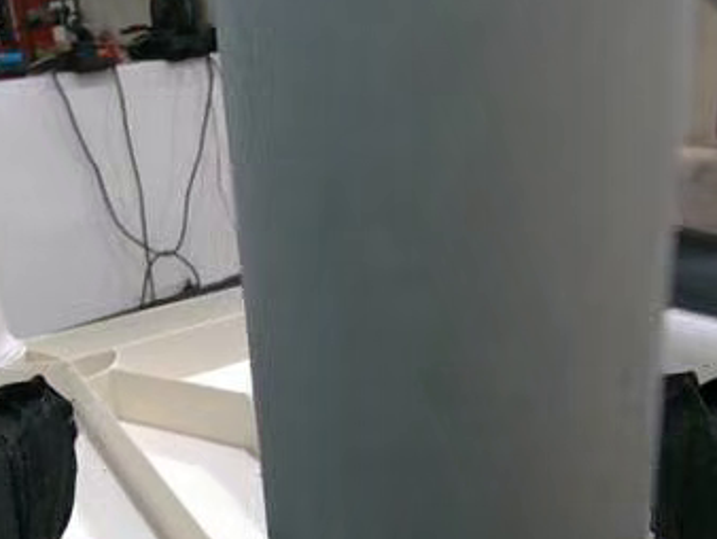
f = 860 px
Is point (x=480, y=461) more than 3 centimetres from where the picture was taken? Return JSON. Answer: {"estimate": true}
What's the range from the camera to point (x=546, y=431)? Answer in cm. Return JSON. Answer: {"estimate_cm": 6.8}
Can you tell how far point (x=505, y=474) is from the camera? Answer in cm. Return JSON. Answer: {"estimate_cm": 6.8}
